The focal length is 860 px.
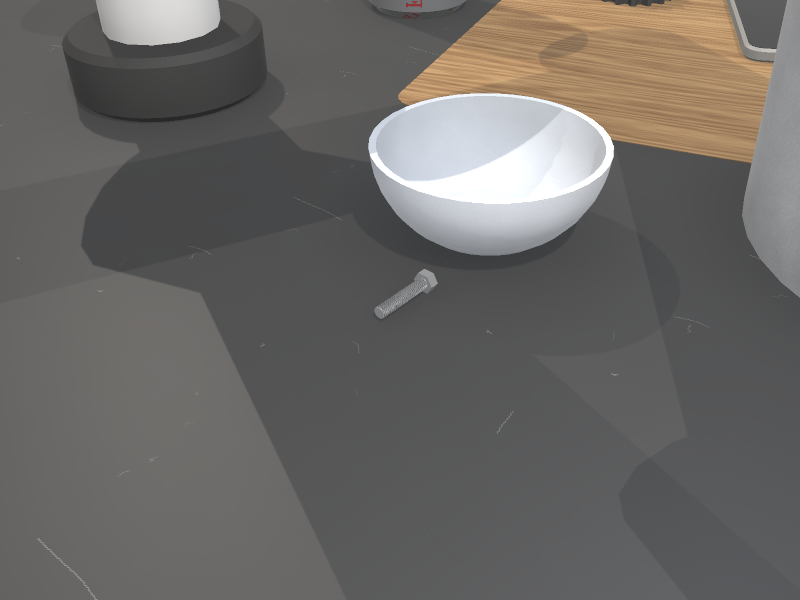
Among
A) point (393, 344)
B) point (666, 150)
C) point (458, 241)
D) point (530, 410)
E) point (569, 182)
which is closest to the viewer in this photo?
point (530, 410)

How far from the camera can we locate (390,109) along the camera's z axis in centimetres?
46.8

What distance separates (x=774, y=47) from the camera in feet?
1.667

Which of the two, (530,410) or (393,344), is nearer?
(530,410)

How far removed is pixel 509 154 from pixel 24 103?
0.280 metres

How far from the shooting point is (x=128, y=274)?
1.133 feet

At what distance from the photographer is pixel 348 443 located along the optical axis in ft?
0.881

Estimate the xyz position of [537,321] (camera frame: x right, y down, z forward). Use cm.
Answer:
(5.0, 0.8, 31.6)

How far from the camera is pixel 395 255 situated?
353 millimetres

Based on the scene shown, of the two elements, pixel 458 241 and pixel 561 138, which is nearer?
pixel 458 241

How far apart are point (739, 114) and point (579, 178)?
0.146 meters

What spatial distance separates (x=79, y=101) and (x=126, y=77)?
0.047 meters

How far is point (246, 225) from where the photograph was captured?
1.227 feet

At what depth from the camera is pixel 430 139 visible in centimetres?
38.4

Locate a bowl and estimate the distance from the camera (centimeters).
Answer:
(490, 166), 39.0 centimeters

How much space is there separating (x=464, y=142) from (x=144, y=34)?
187 millimetres

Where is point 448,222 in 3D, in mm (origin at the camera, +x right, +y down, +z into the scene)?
(18, -29, 318)

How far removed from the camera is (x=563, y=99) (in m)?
0.474
